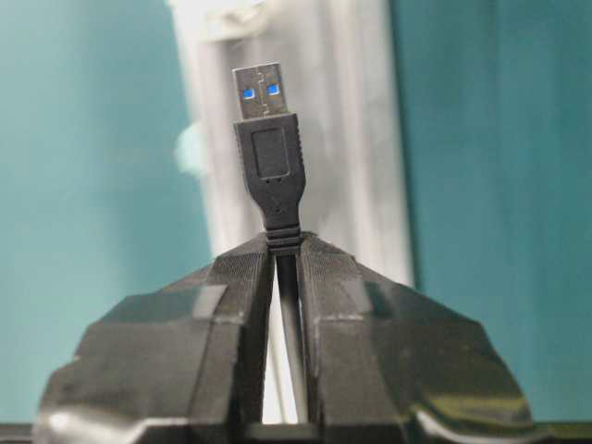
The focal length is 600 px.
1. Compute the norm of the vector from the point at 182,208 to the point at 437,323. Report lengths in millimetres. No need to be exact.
Roughly 137mm
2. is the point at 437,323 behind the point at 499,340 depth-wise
No
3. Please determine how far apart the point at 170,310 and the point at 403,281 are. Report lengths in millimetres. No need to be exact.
Roughly 136mm
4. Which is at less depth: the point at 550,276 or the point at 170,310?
The point at 170,310
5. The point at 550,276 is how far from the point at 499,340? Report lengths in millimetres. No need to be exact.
Roughly 31mm
